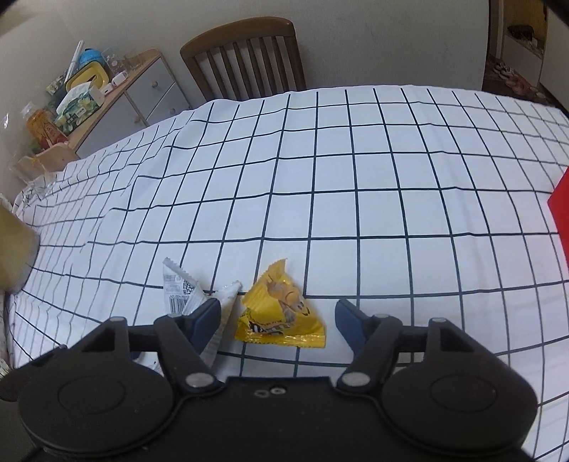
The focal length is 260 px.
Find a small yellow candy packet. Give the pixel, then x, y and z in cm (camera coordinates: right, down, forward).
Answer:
(281, 312), at (0.1, 4.0, 14.6)

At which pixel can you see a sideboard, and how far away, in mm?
[117, 103], 592 mm

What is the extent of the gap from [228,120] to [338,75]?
75.8cm

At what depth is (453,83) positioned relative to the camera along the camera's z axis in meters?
0.761

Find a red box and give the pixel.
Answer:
(560, 213)

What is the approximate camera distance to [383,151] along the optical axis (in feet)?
0.758

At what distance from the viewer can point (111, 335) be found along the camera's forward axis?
74 mm

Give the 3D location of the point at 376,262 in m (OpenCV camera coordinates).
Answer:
(0.069, 0.015, 0.181)

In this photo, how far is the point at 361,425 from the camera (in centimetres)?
4.2

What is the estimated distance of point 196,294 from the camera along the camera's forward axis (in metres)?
0.157

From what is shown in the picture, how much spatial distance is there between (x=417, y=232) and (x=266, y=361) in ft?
0.475

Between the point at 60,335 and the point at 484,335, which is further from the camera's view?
the point at 60,335

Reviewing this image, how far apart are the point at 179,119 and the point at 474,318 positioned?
1.413 ft

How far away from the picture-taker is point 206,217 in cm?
24.6

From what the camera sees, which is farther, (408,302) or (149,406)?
(408,302)

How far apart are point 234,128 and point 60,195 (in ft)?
1.341

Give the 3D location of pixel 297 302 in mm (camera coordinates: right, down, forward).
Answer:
(11, 36, 155)

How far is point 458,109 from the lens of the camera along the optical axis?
0.237 m

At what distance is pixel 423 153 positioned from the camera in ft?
0.716

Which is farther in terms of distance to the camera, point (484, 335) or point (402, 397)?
point (484, 335)
